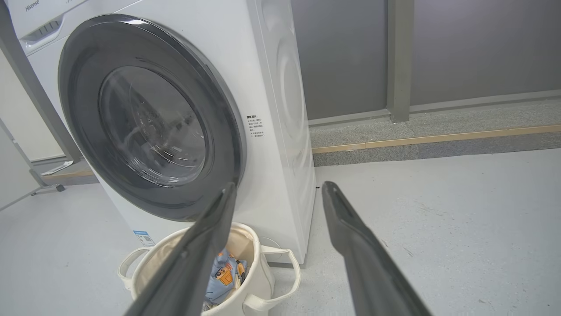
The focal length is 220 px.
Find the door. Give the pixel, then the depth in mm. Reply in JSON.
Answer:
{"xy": [151, 123], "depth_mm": 546}

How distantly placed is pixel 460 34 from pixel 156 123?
4.631 feet

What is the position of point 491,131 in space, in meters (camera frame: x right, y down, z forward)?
(0.961, -0.123, 0.953)

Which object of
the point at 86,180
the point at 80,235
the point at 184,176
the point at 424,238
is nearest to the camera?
the point at 184,176

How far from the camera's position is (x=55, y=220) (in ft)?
4.150

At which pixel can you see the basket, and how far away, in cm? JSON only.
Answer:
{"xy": [246, 298], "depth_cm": 41.1}

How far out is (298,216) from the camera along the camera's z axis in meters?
0.611

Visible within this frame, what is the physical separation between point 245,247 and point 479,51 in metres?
1.433

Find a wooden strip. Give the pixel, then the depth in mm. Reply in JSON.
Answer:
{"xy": [438, 138], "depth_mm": 1009}

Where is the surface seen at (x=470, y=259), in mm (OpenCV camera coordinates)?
(536, 286, 589)

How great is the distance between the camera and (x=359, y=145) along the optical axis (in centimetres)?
111.2

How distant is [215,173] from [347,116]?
1.052 m

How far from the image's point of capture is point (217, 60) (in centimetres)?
41.2

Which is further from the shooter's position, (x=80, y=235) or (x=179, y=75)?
(x=80, y=235)

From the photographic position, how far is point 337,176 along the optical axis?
1.080 meters

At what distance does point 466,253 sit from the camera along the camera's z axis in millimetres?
610

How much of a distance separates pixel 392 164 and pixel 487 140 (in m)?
0.422

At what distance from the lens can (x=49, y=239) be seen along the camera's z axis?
3.579 ft

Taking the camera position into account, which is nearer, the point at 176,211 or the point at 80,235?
the point at 176,211

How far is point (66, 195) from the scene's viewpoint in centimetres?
159.6
